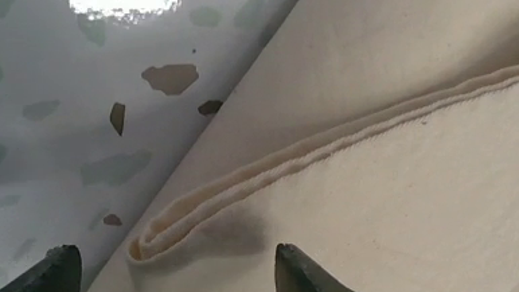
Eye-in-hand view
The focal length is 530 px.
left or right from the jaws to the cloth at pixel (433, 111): Right
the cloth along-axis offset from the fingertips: 3.5 centimetres
